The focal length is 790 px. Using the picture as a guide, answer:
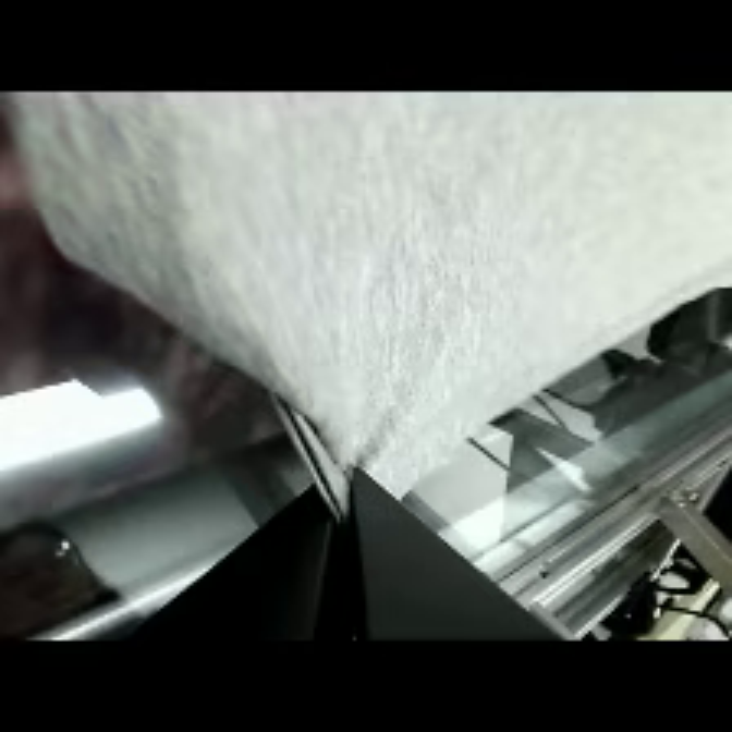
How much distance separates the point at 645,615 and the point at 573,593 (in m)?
0.131

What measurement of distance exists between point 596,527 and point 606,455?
0.267 feet

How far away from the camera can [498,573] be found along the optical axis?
44.1 cm

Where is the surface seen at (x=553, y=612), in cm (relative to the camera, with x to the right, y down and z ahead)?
(16.3, 17.9, 60.0)

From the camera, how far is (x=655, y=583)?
2.278 ft

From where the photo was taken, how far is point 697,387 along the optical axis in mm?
495

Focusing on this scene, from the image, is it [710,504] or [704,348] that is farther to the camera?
[710,504]

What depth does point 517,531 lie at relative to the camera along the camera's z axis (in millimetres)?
413

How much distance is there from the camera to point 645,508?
538 mm

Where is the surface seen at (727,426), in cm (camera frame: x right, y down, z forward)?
(30.0, 3.7, 60.8)

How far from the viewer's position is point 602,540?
1.648 ft

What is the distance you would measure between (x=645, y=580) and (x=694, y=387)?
25.8 cm

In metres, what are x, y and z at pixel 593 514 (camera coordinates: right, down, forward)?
(0.164, 0.089, 0.510)

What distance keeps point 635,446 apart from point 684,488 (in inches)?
4.62

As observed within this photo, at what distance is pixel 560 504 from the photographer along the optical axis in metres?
0.442

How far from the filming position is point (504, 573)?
1.468 ft

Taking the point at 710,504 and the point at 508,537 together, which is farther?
the point at 710,504

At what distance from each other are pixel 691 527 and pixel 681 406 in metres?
0.090

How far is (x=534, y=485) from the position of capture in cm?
39.1

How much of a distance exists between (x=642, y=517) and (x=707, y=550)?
4.4 centimetres
